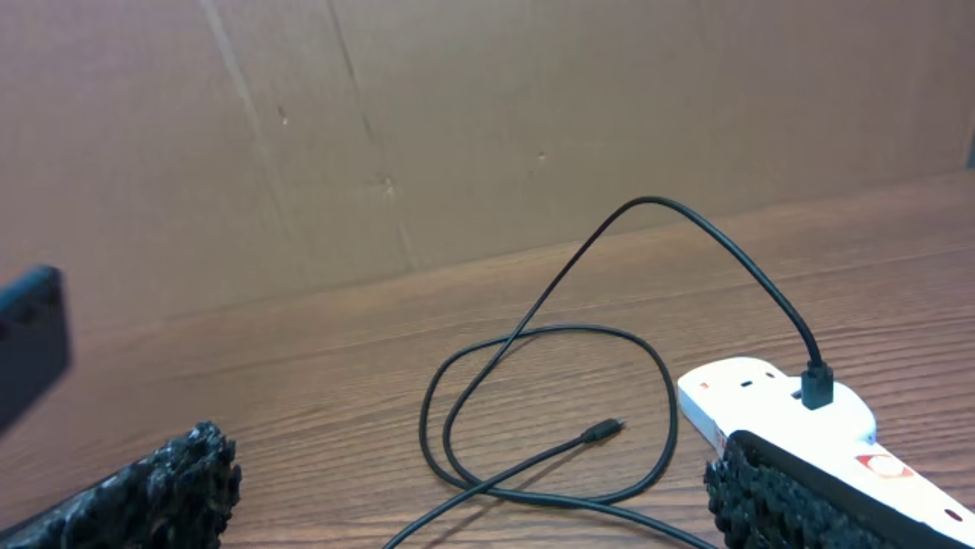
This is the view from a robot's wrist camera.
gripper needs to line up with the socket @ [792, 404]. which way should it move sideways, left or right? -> Right.
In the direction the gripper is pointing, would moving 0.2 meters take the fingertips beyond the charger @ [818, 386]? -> Yes.
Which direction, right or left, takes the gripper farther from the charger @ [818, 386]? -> Left.
